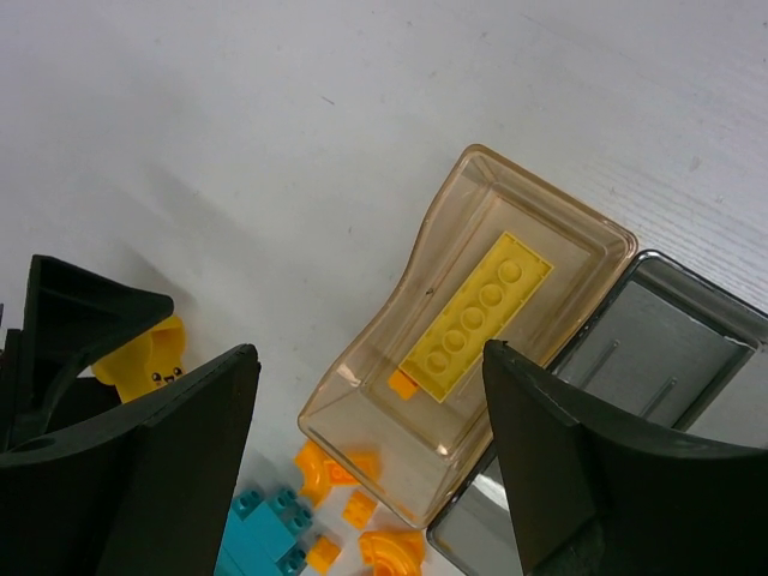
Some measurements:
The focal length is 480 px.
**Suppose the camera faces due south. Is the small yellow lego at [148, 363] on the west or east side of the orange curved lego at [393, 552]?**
east

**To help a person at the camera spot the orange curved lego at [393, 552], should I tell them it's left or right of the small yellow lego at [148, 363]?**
right

